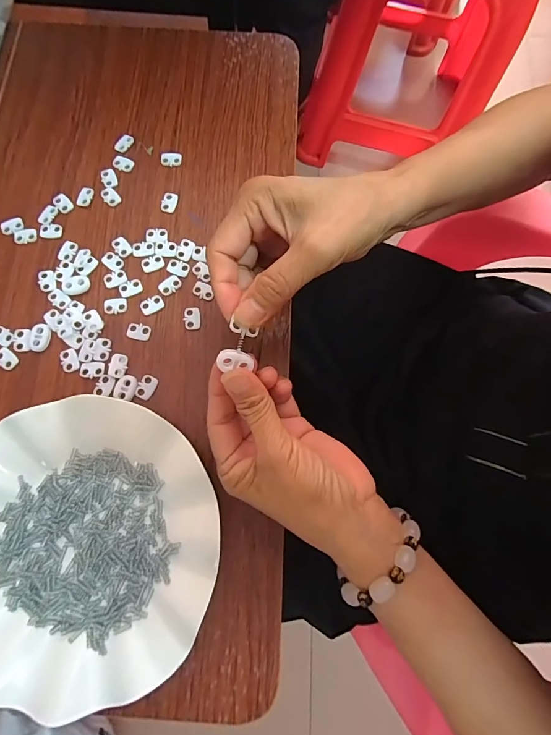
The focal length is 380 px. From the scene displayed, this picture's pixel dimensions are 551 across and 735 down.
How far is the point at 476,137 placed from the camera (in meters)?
0.263

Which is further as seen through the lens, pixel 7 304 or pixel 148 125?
pixel 148 125

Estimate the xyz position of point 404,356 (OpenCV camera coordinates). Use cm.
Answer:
(14.0, -1.4, 42.4)

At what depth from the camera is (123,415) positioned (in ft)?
0.871

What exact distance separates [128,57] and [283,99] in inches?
6.47

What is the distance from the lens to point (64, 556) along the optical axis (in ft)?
0.837

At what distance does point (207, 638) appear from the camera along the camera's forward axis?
257 mm

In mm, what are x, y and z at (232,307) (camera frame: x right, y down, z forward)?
(-27, -37, 224)

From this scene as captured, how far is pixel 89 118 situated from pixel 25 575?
1.279 feet

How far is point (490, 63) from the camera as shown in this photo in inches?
26.95

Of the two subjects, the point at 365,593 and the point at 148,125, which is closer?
the point at 365,593

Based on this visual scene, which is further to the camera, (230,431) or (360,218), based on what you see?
(230,431)

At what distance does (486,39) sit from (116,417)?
85.9cm

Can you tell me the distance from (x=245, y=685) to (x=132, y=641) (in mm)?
79

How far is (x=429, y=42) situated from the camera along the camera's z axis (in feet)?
3.274

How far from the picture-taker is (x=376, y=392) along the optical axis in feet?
1.406

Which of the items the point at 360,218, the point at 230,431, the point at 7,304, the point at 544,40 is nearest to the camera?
the point at 360,218

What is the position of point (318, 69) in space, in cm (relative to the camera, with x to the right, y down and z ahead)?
(9.6, -68.1, 83.0)

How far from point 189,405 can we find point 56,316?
5.23 inches

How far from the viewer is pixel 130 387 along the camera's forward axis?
0.283 metres

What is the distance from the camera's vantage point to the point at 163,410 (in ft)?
0.930

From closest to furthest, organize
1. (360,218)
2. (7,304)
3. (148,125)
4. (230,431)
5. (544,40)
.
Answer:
(360,218) → (230,431) → (7,304) → (148,125) → (544,40)

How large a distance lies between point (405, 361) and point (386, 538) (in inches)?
9.43
